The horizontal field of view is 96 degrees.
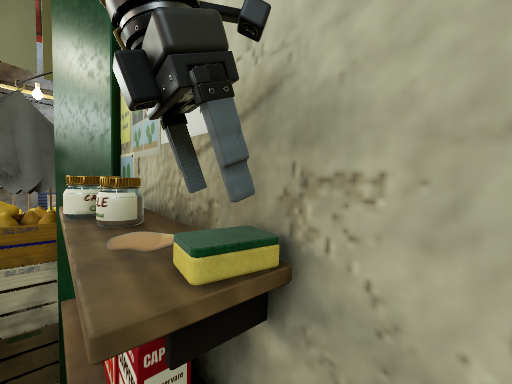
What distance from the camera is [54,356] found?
116.2 cm

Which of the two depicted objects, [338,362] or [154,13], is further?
[338,362]

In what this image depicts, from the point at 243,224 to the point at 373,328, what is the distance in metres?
0.181

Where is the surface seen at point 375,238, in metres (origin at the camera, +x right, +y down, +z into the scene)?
(0.096, 0.037, 0.186)

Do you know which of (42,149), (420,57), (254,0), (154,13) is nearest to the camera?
(154,13)

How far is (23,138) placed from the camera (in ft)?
3.640

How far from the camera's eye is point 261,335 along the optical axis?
0.953 feet

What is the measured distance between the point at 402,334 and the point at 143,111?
701 millimetres

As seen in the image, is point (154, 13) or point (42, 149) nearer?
point (154, 13)

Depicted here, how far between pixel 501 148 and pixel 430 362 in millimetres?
147

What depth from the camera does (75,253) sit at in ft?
0.859

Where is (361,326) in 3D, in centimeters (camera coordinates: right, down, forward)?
(8.9, 11.4, 19.6)

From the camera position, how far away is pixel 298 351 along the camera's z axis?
24.7cm

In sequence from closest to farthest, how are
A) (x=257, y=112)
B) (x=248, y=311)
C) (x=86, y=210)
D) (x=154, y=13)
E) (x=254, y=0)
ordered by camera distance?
(x=154, y=13) < (x=254, y=0) < (x=248, y=311) < (x=257, y=112) < (x=86, y=210)

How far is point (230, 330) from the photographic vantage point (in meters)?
0.242

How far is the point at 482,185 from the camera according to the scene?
5.48 inches

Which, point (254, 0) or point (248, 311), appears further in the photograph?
point (248, 311)

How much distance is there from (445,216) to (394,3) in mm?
160

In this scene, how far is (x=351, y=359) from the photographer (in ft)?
0.665

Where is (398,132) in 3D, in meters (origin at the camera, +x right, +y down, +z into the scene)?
(0.106, -0.044, 0.172)

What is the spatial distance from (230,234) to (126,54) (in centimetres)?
17.3

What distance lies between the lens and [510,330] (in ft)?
0.432

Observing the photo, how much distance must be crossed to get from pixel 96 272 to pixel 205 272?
10.7cm
